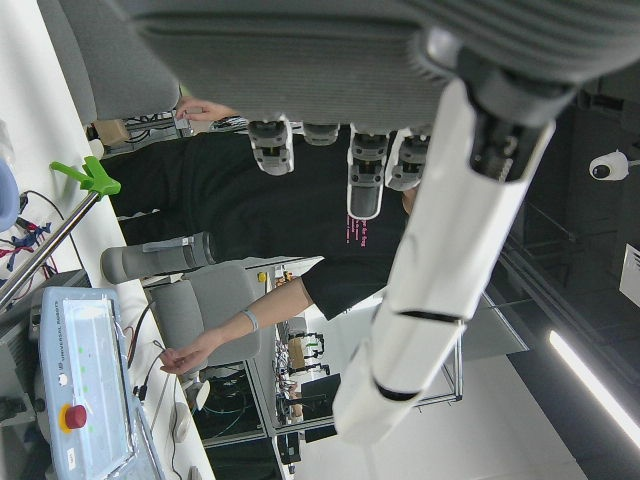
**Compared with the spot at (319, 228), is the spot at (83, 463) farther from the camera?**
no

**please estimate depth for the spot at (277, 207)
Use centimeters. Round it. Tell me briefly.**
131 cm, roughly.

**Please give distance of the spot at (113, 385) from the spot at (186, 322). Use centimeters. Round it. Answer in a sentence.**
That's roughly 123 cm.

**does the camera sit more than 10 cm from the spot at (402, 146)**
yes

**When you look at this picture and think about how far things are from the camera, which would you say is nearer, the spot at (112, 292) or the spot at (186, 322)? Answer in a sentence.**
The spot at (112, 292) is closer.

